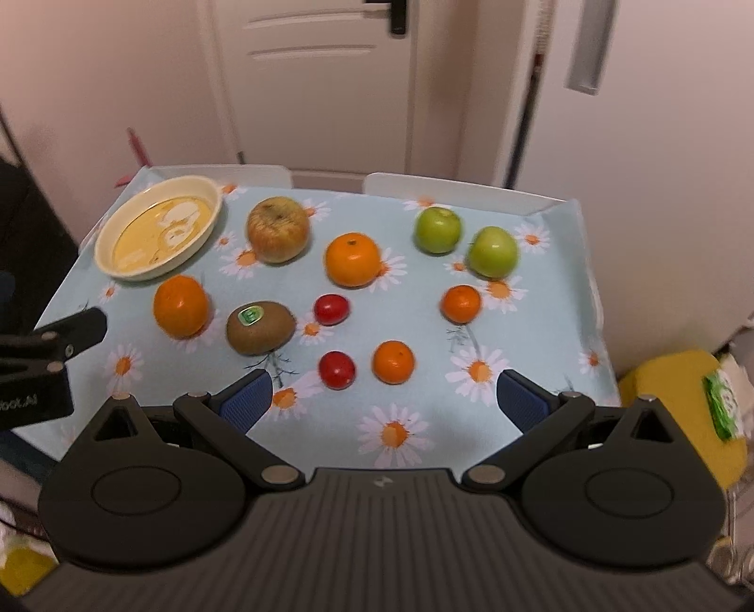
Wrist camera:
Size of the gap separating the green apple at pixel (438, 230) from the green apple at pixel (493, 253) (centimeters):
1.7
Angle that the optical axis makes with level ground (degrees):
54
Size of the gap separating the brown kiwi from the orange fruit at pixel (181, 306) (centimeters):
3.6
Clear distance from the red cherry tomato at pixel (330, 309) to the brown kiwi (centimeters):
2.0
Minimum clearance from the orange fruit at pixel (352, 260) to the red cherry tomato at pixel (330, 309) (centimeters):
2.2
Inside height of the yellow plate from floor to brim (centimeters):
2.9
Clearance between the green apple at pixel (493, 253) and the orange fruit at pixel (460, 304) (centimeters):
4.1
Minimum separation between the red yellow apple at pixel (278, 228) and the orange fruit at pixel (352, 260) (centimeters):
2.9
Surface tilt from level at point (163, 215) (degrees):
2
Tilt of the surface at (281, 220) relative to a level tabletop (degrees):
17
